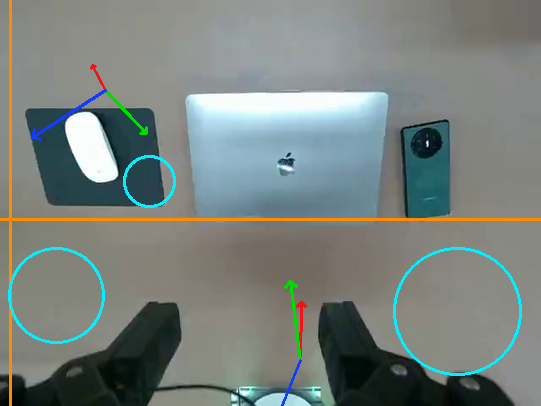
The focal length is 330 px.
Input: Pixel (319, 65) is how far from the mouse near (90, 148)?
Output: roughly 37.4 centimetres
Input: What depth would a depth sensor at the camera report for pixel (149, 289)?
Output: That's 62.8 centimetres.
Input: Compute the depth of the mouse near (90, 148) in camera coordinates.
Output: About 50.9 centimetres from the camera.
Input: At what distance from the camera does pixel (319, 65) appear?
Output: 48.5 centimetres.
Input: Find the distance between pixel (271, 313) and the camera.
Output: 63.8 centimetres.
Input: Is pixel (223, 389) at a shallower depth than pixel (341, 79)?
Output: No.
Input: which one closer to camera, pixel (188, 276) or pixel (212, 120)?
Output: Closer: pixel (212, 120)
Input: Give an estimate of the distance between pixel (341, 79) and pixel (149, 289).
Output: Looks like 50.9 centimetres.
